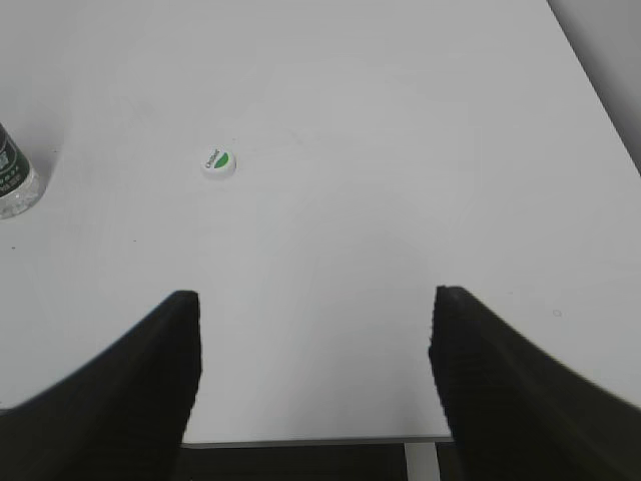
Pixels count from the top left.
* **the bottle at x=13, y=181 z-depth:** 41.2 centimeters
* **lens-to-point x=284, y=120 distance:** 50.2 centimeters
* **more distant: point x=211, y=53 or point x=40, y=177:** point x=211, y=53
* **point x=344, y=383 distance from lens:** 34.7 centimeters
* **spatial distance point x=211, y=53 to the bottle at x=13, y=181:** 25.6 centimeters
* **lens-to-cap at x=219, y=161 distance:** 45.9 centimeters
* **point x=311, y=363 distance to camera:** 35.5 centimeters
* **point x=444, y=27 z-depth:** 60.1 centimeters
